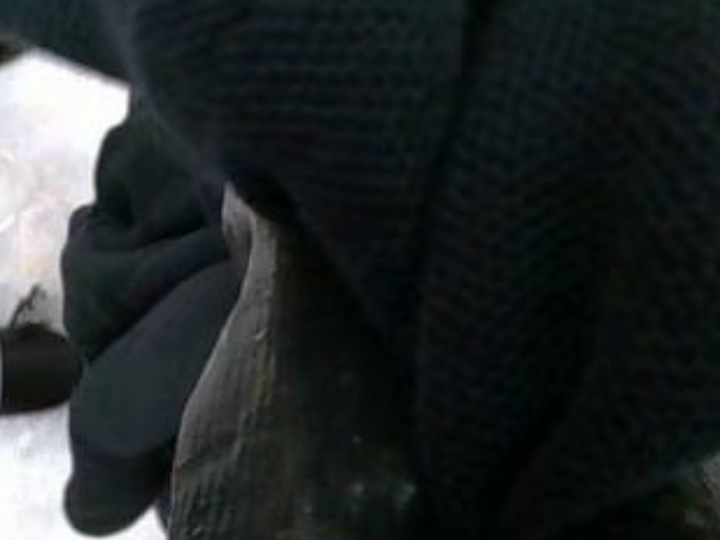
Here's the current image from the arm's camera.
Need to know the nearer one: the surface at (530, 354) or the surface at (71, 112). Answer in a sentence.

It's the surface at (530, 354).

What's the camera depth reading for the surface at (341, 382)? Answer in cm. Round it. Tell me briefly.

Approximately 6 centimetres.

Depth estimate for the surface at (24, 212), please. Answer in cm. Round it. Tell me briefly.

Around 73 centimetres.

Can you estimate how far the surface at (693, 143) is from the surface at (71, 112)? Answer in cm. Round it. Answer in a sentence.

They're about 74 centimetres apart.

